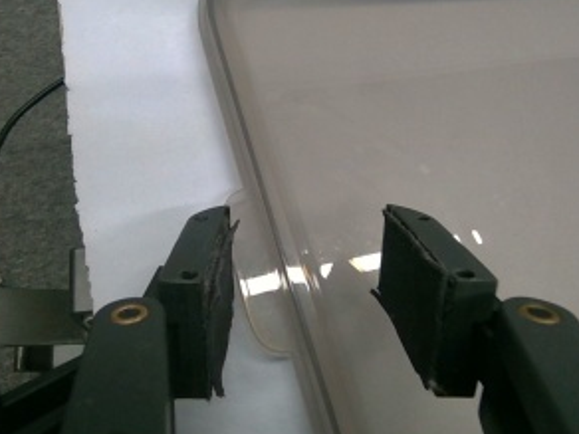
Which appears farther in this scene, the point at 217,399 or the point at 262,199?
the point at 262,199

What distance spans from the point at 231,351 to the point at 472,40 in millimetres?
154

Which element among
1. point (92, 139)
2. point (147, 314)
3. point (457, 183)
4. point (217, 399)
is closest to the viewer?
point (147, 314)

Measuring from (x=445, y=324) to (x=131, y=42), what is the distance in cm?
12.9

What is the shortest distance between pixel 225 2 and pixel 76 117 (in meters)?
0.072

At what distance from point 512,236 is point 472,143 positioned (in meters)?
0.035

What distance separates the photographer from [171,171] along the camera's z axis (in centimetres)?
12.3

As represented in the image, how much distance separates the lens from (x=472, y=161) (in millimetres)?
148

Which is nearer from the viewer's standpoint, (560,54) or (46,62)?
(560,54)

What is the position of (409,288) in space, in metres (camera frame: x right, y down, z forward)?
(0.023, 0.014, 0.084)

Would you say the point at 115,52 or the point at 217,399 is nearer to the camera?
the point at 217,399

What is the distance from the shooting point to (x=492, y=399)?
0.070 meters

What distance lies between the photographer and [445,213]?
136 millimetres

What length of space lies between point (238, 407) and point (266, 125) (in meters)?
0.083

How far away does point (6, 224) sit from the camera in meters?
0.722

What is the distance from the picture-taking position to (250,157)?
0.429ft

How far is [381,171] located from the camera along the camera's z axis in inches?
5.46

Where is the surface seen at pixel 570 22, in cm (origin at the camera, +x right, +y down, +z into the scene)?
(12.3, -8.6, 19.6)

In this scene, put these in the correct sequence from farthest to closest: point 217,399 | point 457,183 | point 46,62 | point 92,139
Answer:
point 46,62 > point 457,183 > point 92,139 > point 217,399

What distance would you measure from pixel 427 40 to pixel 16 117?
867mm

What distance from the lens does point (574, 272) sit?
137mm

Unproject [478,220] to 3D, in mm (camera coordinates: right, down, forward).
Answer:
(59, 1, 138)

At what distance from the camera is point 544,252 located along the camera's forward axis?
5.42 inches
